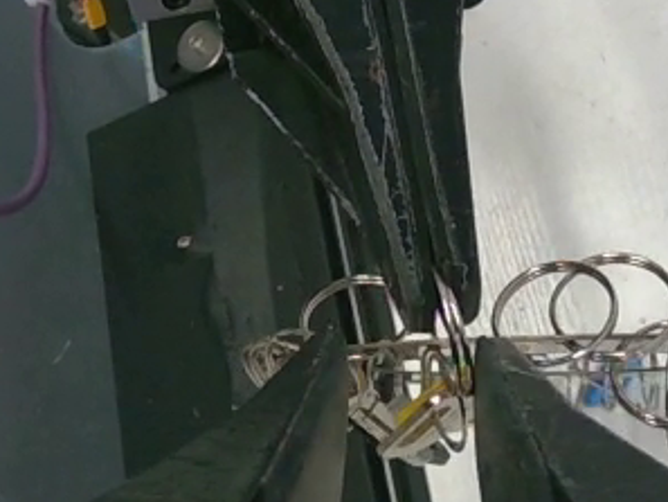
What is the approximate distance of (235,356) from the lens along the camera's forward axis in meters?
0.440

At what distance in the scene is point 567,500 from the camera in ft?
0.249

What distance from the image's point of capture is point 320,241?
43.1 cm

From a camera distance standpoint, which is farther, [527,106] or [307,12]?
[527,106]

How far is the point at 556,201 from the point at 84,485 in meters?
0.279

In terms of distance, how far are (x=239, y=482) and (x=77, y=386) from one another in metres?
0.422

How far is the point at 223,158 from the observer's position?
0.467 meters

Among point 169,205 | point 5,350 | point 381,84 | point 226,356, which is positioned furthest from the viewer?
point 5,350

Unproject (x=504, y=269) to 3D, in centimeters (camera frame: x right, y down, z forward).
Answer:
(7.5, 0.8, 38.3)

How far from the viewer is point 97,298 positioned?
0.490m

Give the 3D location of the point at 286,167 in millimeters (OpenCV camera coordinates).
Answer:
(-23, -42, 449)

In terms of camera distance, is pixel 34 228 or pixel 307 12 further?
pixel 34 228

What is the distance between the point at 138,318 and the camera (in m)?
0.473

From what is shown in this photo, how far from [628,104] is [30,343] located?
34.3 centimetres

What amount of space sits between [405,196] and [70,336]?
385 mm

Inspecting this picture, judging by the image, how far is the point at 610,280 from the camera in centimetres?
35.9

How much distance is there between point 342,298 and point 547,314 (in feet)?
0.326

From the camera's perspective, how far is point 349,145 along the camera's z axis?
16.7cm

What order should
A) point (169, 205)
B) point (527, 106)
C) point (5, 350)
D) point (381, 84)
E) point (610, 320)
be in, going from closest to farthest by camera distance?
point (381, 84)
point (610, 320)
point (527, 106)
point (169, 205)
point (5, 350)

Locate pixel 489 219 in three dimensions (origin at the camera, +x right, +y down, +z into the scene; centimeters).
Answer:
(7.0, -1.4, 39.1)

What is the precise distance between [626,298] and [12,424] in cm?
33.6

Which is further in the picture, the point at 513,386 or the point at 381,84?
the point at 381,84

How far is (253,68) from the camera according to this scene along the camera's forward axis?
0.183 m
